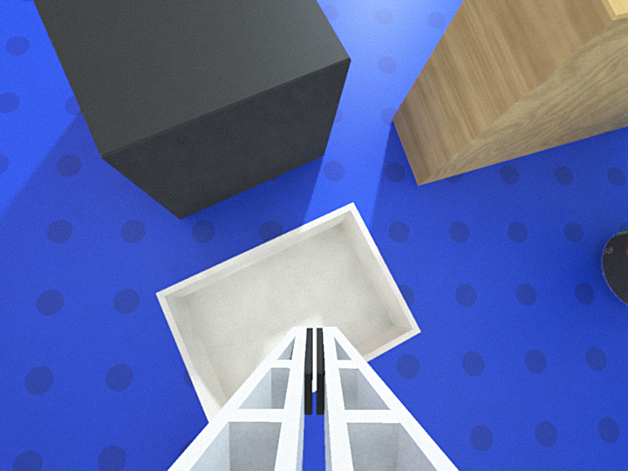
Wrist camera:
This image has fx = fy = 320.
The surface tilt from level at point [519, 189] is 0 degrees.
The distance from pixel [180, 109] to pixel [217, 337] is 12.3 cm.
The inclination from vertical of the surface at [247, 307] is 90 degrees.
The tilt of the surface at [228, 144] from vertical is 0 degrees.
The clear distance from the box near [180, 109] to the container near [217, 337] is 4.1 cm.
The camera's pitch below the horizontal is 77 degrees.
